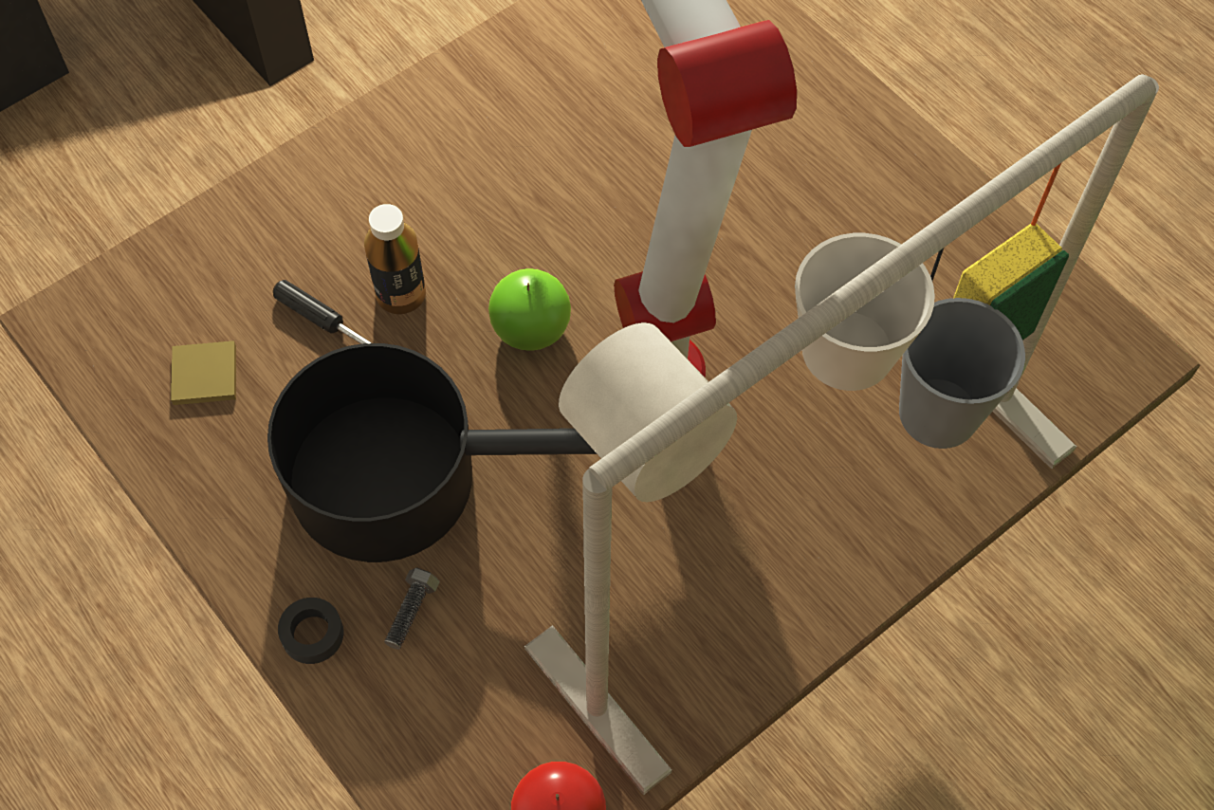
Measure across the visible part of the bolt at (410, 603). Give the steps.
Actual size ≈ 7.1 cm
Opposite edges: (389, 646), (427, 571)
Size in pixels = √((427 - 389)² + (646 - 571)²) = 84 px
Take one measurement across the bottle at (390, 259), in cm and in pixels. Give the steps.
Actual size ≈ 4.6 cm
Opposite edges: (368, 264), (418, 253)
Size in pixels = √((418 - 368)² + (264 - 253)²) = 51 px
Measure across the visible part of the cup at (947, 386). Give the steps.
Actual size ≈ 11.1 cm
Opposite edges: (916, 439), (995, 309)
Size in pixels = √((995 - 916)² + (439 - 309)²) = 152 px
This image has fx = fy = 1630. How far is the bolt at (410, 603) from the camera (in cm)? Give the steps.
Distance = focal length · actual size / size in pixels = 1630 · 7.1 / 84 = 137.8 cm
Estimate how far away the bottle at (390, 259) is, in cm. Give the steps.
Distance = focal length · actual size / size in pixels = 1630 · 4.6 / 51 = 147.0 cm
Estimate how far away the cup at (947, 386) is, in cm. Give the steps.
Distance = focal length · actual size / size in pixels = 1630 · 11.1 / 152 = 119.0 cm
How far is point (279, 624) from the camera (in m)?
1.385
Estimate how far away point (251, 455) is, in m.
1.480
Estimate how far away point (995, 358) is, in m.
1.170
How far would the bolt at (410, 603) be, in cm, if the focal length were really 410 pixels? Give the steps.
Distance = focal length · actual size / size in pixels = 410 · 7.1 / 84 = 34.7 cm
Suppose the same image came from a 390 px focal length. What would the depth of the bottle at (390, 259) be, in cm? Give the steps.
Distance = focal length · actual size / size in pixels = 390 · 4.6 / 51 = 35.2 cm
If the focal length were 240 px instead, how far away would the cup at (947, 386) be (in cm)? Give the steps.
Distance = focal length · actual size / size in pixels = 240 · 11.1 / 152 = 17.5 cm
